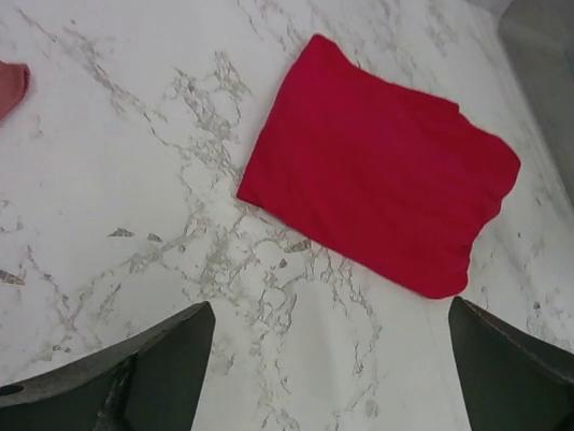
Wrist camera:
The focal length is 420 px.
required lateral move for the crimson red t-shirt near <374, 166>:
right
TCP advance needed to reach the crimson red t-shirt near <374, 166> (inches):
9.1
